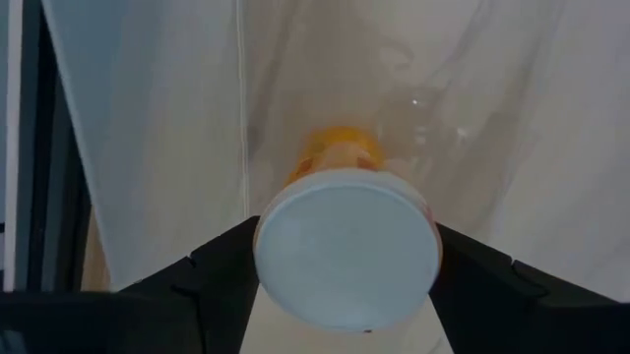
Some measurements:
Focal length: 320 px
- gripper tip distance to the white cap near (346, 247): 3.2 centimetres
